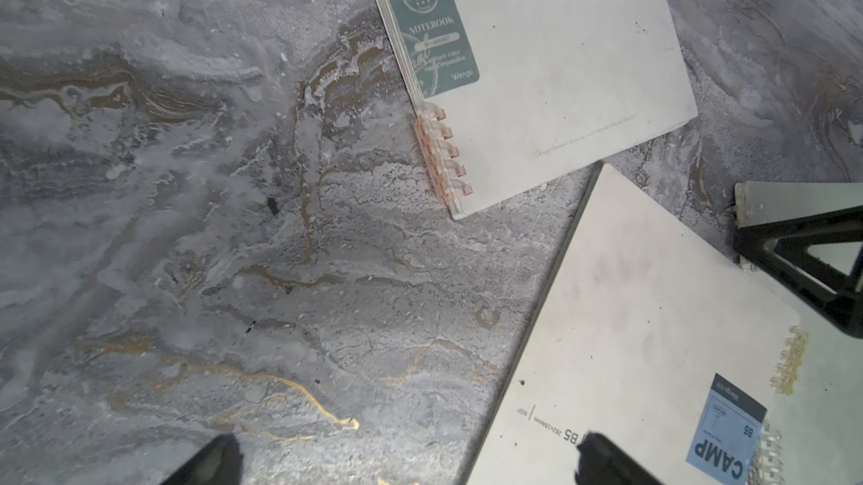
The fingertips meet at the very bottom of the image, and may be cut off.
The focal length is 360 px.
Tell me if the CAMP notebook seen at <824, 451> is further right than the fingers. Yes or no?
Yes.
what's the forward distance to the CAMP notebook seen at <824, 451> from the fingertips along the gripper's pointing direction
Approximately 11.3 cm.
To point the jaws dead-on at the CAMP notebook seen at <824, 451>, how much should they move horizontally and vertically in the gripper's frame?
Right by 30.8 cm / down by 15.6 cm.
